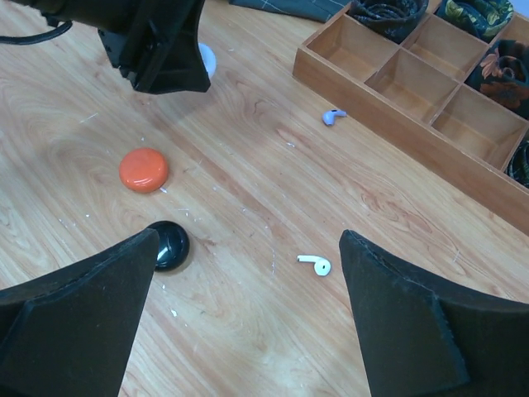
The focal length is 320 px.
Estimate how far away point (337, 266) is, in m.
0.320
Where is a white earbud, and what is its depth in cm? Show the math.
Location: (322, 265)
Opposite edges: (306, 255), (329, 271)
Size in the image = sqrt((329 - 306)^2 + (271 - 255)^2) = 28 px
Physical size ≈ 2.7 cm
Distance from the camera = focal length * physical size / size in the image = 320 * 2.7 / 28 = 30.9 cm
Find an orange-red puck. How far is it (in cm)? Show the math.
Location: (144, 169)
Opposite edges: (119, 169), (168, 169)
Size in the image = 168 - 119 = 49 px
Physical size ≈ 4.9 cm
Distance from the camera = focal length * physical size / size in the image = 320 * 4.9 / 49 = 32.0 cm
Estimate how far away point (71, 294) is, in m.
0.081
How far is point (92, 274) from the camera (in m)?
0.093
